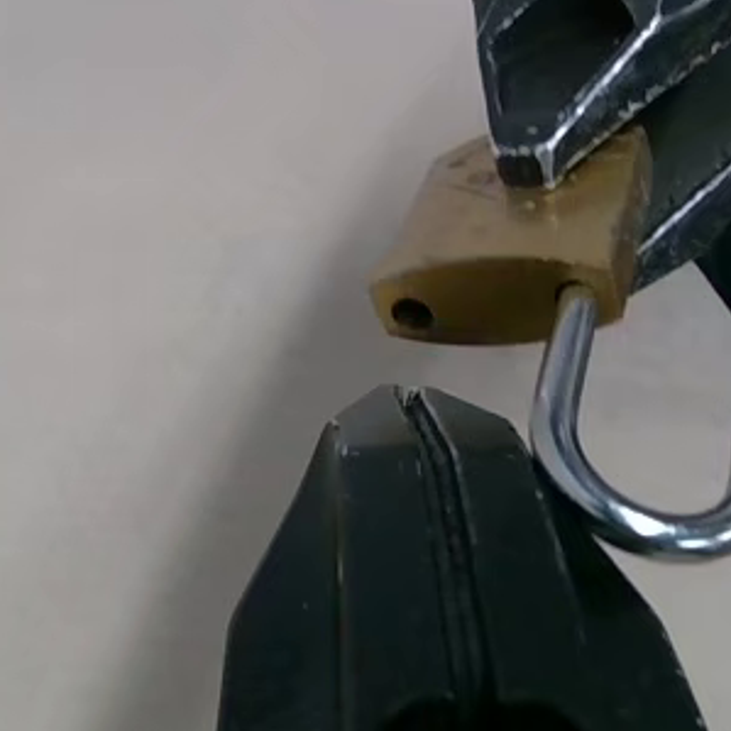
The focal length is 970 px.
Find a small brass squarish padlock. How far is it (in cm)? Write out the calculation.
Position in the image: (514, 255)
Endpoints: (389, 249), (642, 229)
Apparent span = √((642 - 389)² + (249 - 229)²) = 254 px
True span ≈ 2.3 cm
Depth = focal length × true span / apparent span = 970 × 2.3 / 254 = 8.8 cm
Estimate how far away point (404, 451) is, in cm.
7.8
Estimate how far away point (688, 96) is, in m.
0.10
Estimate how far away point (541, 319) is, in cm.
8.6
